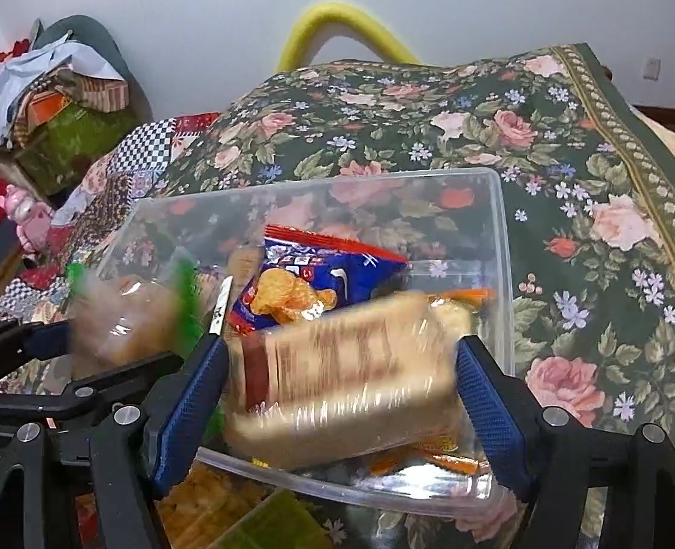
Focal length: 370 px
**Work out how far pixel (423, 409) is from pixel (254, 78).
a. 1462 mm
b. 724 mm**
a

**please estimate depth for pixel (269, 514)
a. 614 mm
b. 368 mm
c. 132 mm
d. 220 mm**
c

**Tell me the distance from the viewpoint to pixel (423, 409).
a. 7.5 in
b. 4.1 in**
b

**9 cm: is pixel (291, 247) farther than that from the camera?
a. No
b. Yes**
b

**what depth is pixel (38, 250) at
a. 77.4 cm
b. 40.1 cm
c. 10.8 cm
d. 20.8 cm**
a

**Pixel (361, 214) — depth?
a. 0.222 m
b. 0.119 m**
a

